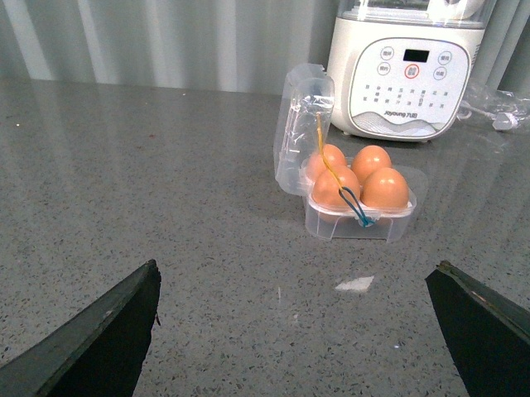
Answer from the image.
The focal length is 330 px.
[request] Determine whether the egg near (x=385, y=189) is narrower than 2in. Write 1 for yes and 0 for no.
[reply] 1
